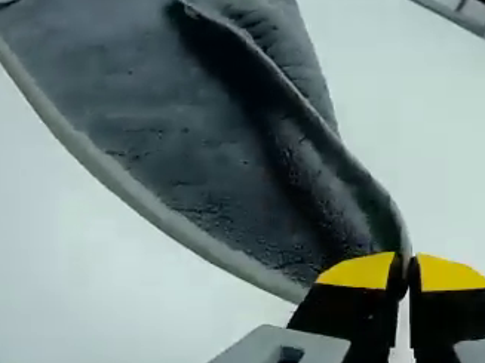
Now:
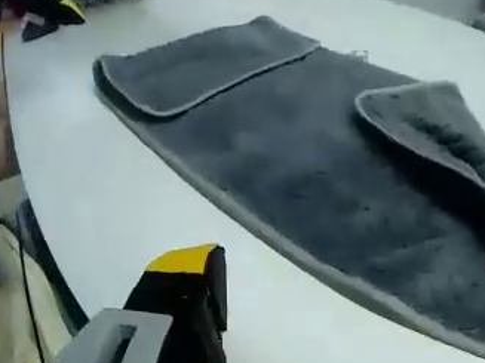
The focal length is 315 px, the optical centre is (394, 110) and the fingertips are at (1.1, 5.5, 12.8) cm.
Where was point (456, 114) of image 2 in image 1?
[281, 14]
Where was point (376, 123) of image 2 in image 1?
[182, 2]
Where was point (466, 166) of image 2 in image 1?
[257, 45]
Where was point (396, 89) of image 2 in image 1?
out of view
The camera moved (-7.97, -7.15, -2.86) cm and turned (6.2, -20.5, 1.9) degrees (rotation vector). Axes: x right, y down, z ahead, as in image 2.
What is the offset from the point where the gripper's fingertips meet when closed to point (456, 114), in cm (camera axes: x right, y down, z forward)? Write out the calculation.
In image 1: (281, 14)
Lens distortion: too large to triangulate
Depth by eye ~ 37.2 cm
Right of the camera = (x - centre x) * depth / focal length = (456 - 394) * 37.2 / 315 = 7.3 cm
Down from the camera = (y - centre y) * depth / focal length = (114 - 110) * 37.2 / 315 = 0.5 cm
Offset = (right, down, depth) - fingertips = (7.3, 0.5, 37.2) - (1.1, 5.5, 12.8) = (6.2, -5.0, 24.4) cm
Between the fingers? no
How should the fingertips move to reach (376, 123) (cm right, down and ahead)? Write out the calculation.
In image 1: (182, 2)
Lens distortion: too large to triangulate
Depth by eye ~ 31.0 cm
Right of the camera = (x - centre x) * depth / focal length = (376 - 394) * 31.0 / 315 = -1.8 cm
Down from the camera = (y - centre y) * depth / focal length = (123 - 110) * 31.0 / 315 = 1.3 cm
Offset = (right, down, depth) - fingertips = (-1.8, 1.3, 31.0) - (1.1, 5.5, 12.8) = (-2.9, -4.2, 18.2) cm
Between the fingers? no
